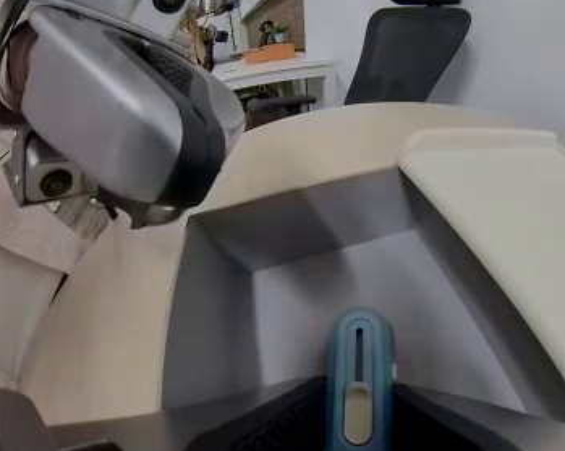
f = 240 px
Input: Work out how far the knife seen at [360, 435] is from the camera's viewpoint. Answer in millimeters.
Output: 78 mm
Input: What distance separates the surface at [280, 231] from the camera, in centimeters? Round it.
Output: 15 cm
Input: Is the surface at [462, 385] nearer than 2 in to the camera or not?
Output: No
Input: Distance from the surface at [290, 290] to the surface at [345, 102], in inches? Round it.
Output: 42 in
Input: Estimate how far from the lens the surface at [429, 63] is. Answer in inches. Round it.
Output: 23 in
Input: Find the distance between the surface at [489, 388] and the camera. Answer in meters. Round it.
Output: 0.07 m
